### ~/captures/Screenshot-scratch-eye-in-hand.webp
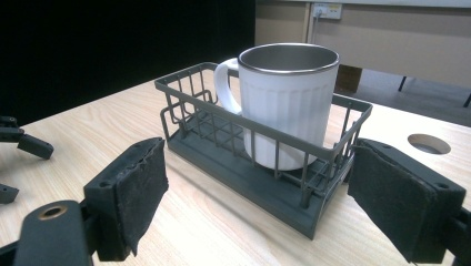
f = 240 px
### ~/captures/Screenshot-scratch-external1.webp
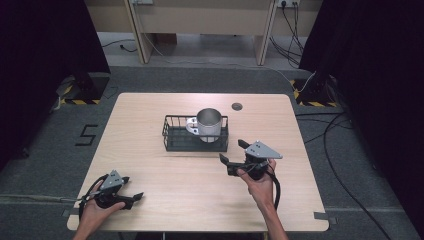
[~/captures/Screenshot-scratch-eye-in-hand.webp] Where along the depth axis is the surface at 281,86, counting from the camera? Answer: 0.6 feet.
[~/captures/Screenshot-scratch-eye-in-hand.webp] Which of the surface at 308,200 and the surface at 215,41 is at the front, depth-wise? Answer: The surface at 308,200.
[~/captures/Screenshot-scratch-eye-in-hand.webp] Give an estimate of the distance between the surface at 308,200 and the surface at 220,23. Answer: 4.8 feet.
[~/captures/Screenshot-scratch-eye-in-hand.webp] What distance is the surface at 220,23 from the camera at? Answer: 4.9 feet.
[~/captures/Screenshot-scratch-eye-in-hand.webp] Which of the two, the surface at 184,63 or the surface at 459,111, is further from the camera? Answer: The surface at 459,111.
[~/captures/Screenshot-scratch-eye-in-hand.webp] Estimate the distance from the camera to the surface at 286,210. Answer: 0.8 feet.
